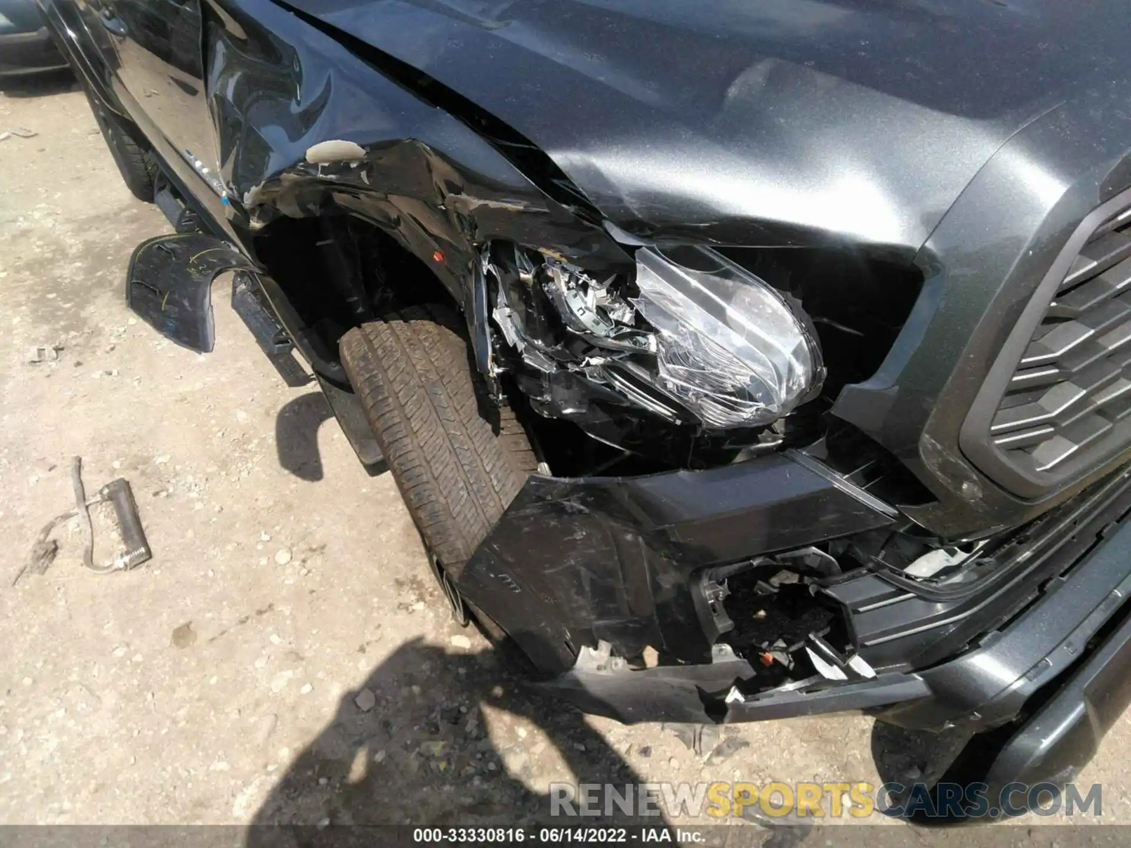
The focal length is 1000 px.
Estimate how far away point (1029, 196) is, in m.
1.40
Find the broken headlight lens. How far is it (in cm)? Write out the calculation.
Pixel: (725, 338)
Endpoints: (639, 250), (793, 408)
Apparent size = sqrt((793 - 639)^2 + (408 - 250)^2) = 221 px
Physical size ≈ 33.7 cm
Distance = focal length * physical size / apparent size = 1000 * 33.7 / 221 = 152.5 cm
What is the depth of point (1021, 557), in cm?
176.0
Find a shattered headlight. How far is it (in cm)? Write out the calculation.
Pixel: (657, 338)
Endpoints: (495, 311), (823, 368)
Apparent size = sqrt((823 - 495)^2 + (368 - 311)^2) = 333 px
Physical size ≈ 52.2 cm
Distance = focal length * physical size / apparent size = 1000 * 52.2 / 333 = 156.8 cm
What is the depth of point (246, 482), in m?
2.90
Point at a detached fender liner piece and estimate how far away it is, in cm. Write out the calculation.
Pixel: (180, 285)
Endpoints: (165, 337), (195, 233)
Apparent size = sqrt((195 - 165)^2 + (337 - 233)^2) = 108 px
Physical size ≈ 22.2 cm
Distance = focal length * physical size / apparent size = 1000 * 22.2 / 108 = 205.6 cm
